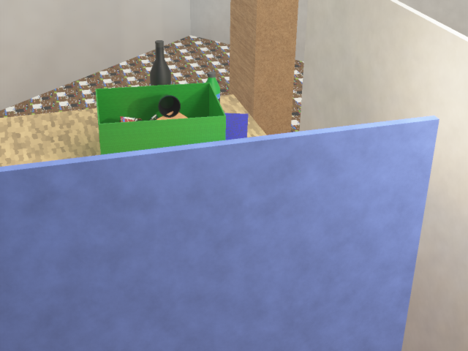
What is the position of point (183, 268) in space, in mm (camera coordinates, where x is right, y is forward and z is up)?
(-104, 1519, -193)

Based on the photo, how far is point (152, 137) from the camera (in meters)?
2.31

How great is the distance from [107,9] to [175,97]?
3321 millimetres

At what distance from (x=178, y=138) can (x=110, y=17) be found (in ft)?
11.57

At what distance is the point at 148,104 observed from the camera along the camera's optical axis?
2570mm

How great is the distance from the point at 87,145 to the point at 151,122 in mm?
340

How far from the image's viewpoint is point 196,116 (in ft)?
8.62

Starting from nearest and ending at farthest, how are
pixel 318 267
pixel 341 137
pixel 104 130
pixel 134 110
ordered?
pixel 341 137 → pixel 318 267 → pixel 104 130 → pixel 134 110

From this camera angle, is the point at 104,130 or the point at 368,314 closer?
the point at 368,314

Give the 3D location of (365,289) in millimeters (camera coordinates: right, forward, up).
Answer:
(307, 1705, -266)

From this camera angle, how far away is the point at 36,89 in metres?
5.17

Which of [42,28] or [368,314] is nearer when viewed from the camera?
[368,314]

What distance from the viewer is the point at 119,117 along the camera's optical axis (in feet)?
8.43

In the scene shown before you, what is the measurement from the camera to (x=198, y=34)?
253.85 inches

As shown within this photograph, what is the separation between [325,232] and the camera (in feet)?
5.22

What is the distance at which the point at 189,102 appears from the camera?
2.60 metres

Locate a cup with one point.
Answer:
(169, 105)

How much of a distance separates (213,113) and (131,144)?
357mm
